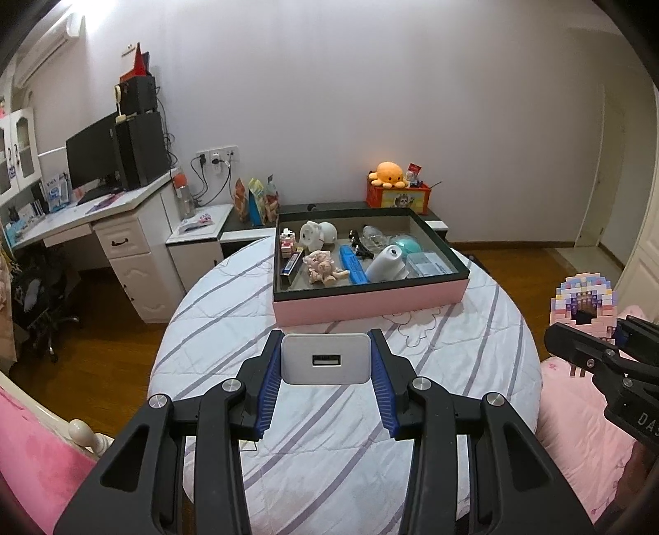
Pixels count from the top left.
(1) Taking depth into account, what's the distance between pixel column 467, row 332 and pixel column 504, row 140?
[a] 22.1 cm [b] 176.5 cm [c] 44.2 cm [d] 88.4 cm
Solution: b
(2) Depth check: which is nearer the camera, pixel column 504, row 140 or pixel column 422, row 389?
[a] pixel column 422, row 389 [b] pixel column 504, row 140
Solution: a
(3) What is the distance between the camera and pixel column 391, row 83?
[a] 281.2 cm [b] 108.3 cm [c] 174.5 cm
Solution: b
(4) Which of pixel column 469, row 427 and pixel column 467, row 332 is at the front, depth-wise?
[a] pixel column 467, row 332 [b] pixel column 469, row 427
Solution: b
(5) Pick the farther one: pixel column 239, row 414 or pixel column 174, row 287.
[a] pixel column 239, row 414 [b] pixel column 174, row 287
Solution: b
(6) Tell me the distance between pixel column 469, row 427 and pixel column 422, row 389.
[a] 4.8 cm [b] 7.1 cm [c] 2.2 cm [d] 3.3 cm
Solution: c
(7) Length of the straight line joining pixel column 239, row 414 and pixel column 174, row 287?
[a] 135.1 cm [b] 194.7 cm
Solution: a
